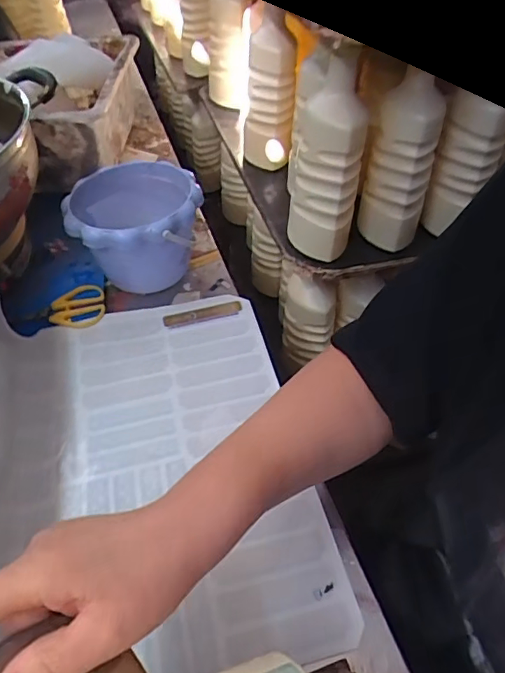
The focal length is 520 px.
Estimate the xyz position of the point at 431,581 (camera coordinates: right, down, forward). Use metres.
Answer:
(0.138, 0.189, 0.401)

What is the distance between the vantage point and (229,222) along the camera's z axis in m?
1.204

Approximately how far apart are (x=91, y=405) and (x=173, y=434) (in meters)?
0.097

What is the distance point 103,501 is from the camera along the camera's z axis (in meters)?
0.474

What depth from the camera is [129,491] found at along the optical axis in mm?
478

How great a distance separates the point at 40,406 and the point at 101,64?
721 mm

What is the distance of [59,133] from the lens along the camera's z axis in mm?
717

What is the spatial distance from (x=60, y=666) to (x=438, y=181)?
0.569 metres

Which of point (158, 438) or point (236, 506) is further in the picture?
point (158, 438)

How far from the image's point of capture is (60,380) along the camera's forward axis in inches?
22.16

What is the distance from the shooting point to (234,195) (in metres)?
1.138

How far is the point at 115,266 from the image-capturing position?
605 millimetres

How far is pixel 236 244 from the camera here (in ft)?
3.944

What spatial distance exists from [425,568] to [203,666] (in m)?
0.183

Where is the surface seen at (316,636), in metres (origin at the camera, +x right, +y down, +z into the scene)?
(0.047, 0.220, 0.382)

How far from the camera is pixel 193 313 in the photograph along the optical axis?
2.040ft

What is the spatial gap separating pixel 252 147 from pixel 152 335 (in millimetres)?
348

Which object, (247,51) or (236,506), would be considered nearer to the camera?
(236,506)

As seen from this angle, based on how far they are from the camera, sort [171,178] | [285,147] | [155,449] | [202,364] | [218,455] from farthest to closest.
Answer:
[285,147]
[171,178]
[202,364]
[155,449]
[218,455]

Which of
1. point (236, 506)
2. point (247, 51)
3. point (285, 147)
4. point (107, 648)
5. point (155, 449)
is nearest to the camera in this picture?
point (107, 648)

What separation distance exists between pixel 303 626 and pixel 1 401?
0.361 metres

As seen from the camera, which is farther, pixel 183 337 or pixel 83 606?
pixel 183 337

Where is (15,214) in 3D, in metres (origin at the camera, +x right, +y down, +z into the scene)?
(-0.258, -0.133, 0.567)
